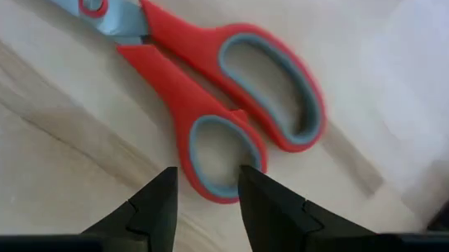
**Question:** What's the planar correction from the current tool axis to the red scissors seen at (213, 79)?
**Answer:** It's 0.2 cm right and 3.5 cm up in the gripper's frame.

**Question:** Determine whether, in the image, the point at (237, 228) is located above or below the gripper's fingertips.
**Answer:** In the image, the point at (237, 228) is below the gripper's fingertips.

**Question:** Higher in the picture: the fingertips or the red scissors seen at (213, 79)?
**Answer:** The red scissors seen at (213, 79) is higher in the picture.

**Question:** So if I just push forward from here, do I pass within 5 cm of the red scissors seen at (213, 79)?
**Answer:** yes

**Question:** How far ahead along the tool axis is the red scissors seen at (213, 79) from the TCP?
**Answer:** It's 3.5 cm.

